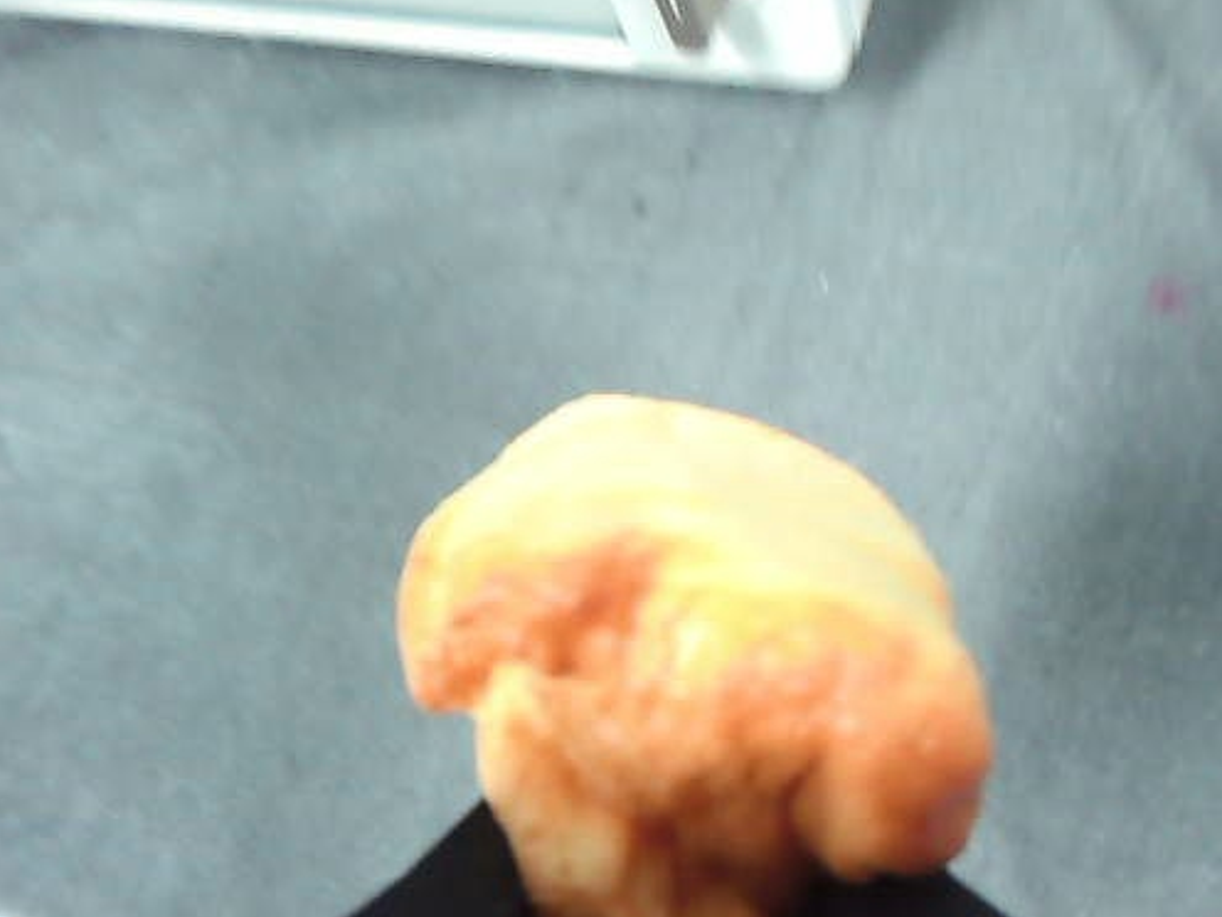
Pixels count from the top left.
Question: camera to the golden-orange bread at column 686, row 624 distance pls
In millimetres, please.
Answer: From the viewpoint of this photo, the golden-orange bread at column 686, row 624 is 79 mm away.

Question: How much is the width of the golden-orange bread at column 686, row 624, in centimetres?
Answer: The real width of the golden-orange bread at column 686, row 624 is roughly 4 cm.

